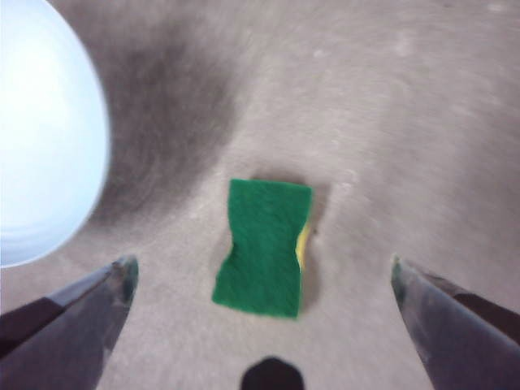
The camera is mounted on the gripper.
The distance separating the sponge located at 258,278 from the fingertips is 138 millimeters.
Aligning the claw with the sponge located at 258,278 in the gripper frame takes 5 millimeters to the left and 82 millimeters down.
